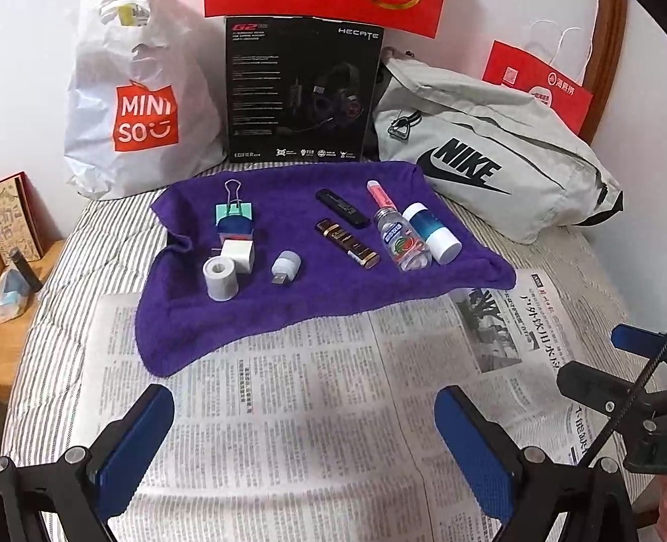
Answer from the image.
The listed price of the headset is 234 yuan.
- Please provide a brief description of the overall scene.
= Several small items, including a clear bottle and a binder clip, rest on a purple towel. Behind them are a white Miniso bag, a black Hecate box and a grey Nike bag, while newspaper and dark robotic grippers with blue pads appear in the foreground.
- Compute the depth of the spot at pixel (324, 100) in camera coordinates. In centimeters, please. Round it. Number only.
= 41
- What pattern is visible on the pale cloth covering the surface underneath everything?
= Thin stripes
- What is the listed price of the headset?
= 234 yuan
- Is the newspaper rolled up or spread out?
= Spread out
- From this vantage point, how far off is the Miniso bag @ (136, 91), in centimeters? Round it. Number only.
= 27
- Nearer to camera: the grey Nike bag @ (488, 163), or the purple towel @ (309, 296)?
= purple towel
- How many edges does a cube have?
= A cube has twelve edges.
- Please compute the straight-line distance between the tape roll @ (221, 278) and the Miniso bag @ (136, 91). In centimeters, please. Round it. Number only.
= 26
